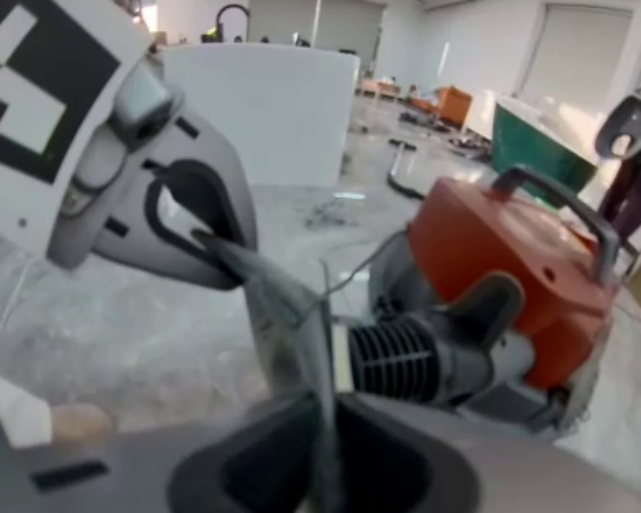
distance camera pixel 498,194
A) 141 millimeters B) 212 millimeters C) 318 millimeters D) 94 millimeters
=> B
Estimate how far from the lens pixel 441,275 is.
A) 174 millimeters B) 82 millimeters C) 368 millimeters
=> A
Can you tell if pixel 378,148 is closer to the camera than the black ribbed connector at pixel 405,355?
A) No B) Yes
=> A
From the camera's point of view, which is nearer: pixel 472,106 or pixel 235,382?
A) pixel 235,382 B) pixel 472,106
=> A
